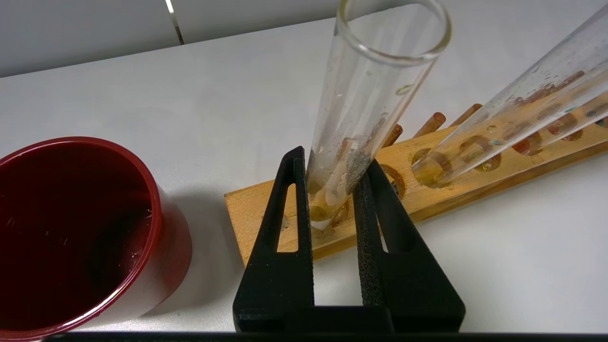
Estimate the camera's range to the dark red cup located at 71,228. Tell me briefly.
Approximately 17.7cm.

depth of the point at 433,94
Tell me briefly.
Depth: 28.0cm.

What's nearer the camera in this picture, the point at 570,153 or the point at 416,97? Tell me briefly.
The point at 570,153, by the look of it.

By how much does the camera's distance to the point at 221,215 exceed its distance to the point at 291,279? Answer in a sentence.
I'd say 14.5cm.

For this photo, is the point at 523,102 or the point at 280,147 closer to the camera? Answer in a sentence.
The point at 523,102 is closer to the camera.

How far is the dark red cup located at 71,228 located from the point at 570,153? Tell me briefly.
28.4cm

Say how far the point at 416,97 is from the point at 291,279. Tell me briefly.
Looks like 24.6cm.

